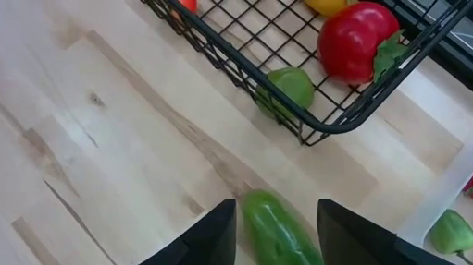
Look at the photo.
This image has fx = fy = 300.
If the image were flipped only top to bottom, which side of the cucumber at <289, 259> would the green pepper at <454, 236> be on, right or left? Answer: right
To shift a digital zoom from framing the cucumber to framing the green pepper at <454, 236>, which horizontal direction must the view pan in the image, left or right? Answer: right
